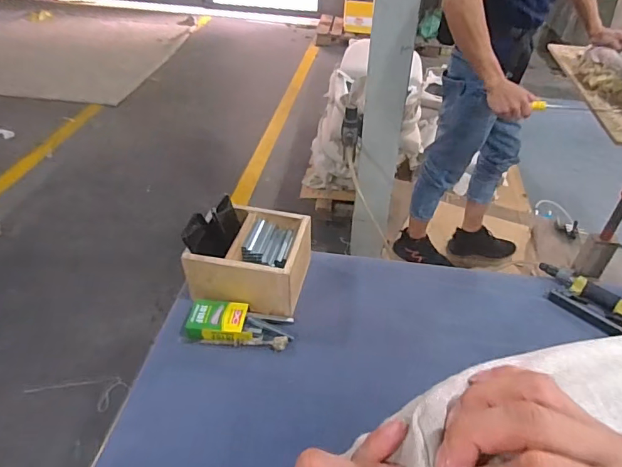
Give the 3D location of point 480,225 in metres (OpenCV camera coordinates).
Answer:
(0.680, -0.031, 1.764)

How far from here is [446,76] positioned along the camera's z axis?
1.342 meters

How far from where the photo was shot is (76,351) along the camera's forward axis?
5.906 ft

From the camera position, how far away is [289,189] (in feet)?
8.474

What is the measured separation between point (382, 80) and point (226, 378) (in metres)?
0.931

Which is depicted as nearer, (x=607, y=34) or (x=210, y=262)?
(x=210, y=262)

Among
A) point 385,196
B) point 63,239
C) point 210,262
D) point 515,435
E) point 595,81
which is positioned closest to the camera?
point 515,435

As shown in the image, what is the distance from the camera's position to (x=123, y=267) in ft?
7.116

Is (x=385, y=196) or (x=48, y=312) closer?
(x=385, y=196)

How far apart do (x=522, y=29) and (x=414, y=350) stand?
2.838 ft

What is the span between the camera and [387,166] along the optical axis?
1508mm

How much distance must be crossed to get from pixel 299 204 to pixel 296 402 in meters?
1.665

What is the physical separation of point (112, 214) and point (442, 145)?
1.774m

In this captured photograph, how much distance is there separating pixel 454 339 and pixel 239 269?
466mm

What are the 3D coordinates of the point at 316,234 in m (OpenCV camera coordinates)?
(0.034, 0.005, 2.325)

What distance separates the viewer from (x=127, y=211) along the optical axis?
8.021 ft

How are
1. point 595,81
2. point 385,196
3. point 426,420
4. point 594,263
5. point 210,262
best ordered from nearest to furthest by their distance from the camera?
point 426,420 → point 210,262 → point 595,81 → point 385,196 → point 594,263

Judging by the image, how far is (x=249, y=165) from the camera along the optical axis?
2.851m

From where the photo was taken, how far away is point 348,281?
1.036 m

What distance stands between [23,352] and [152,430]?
130.4 cm

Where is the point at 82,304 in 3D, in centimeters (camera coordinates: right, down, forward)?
(-93.4, 29.3, 193.0)

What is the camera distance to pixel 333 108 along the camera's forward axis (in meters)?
2.385

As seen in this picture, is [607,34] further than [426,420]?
Yes
